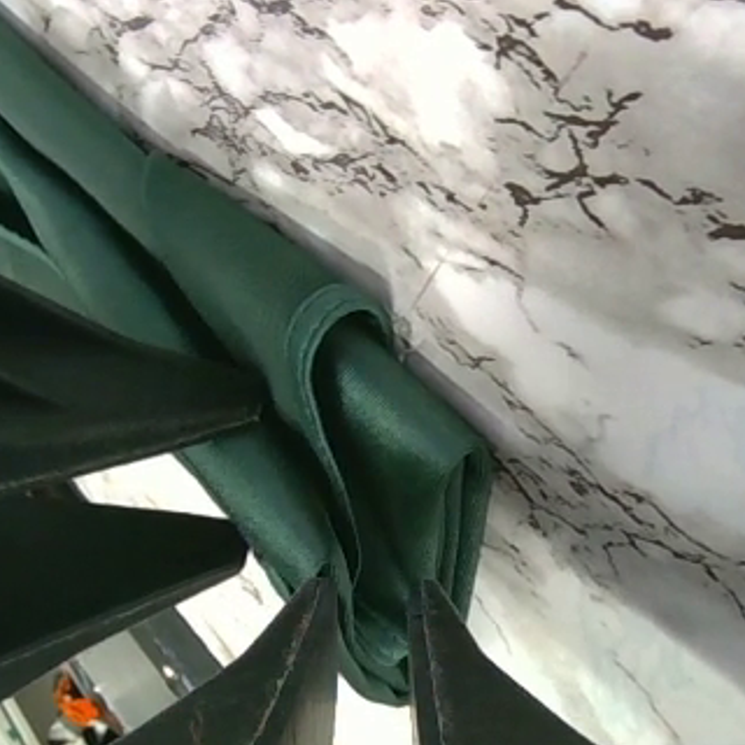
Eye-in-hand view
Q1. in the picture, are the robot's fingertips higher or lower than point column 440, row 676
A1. higher

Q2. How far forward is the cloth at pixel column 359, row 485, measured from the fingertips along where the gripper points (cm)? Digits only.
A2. 2.5

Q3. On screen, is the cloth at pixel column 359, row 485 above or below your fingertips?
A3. above

